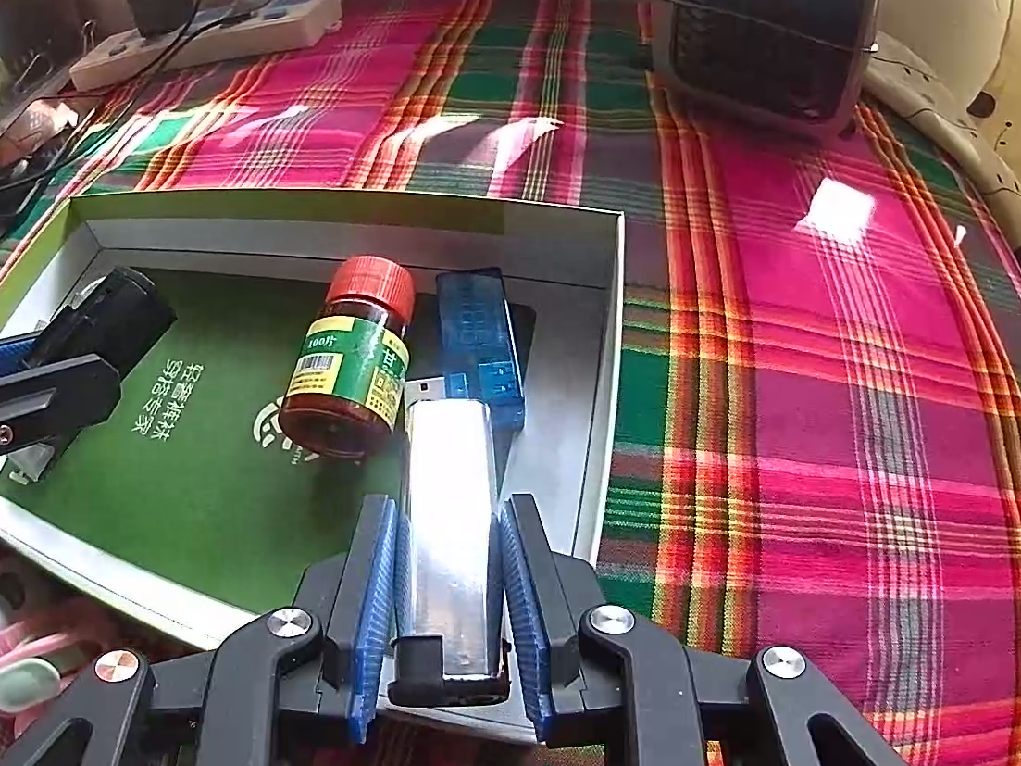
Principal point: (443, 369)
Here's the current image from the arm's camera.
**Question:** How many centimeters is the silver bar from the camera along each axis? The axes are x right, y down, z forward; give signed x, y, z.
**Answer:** 0.2, 3.4, 12.0

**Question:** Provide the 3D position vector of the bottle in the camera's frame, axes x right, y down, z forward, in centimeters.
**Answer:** -2.3, -0.2, 15.0

